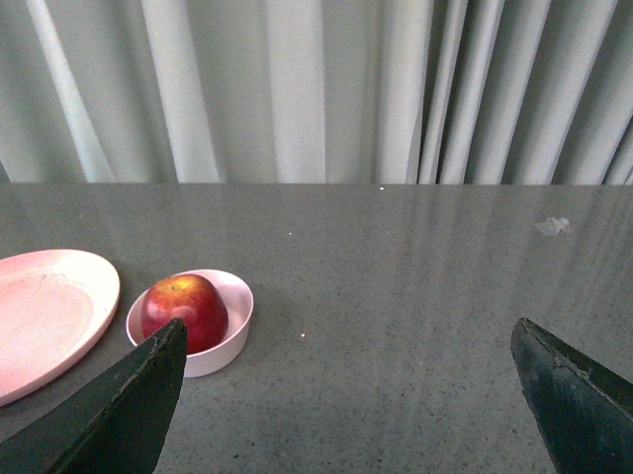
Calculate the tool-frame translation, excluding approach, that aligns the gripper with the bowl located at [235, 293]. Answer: To line the gripper up with the bowl located at [235, 293] in its own frame, it should move 9.6 cm to the left and 19.2 cm down.
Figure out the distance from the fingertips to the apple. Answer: approx 28.5 cm
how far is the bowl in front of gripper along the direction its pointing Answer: Roughly 26.4 cm ahead of the tips.
